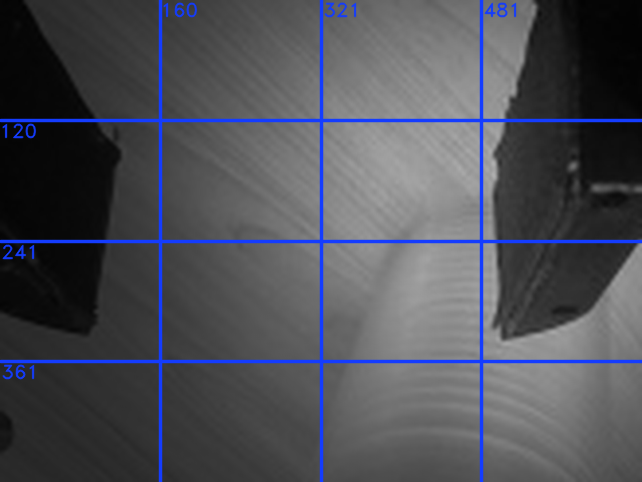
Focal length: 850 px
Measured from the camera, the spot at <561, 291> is 3.4 in away.
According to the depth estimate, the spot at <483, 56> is 9.0 in from the camera.
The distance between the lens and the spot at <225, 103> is 10.1 in.
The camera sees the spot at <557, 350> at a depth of 7.9 in.
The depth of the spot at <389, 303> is 8.8 in.
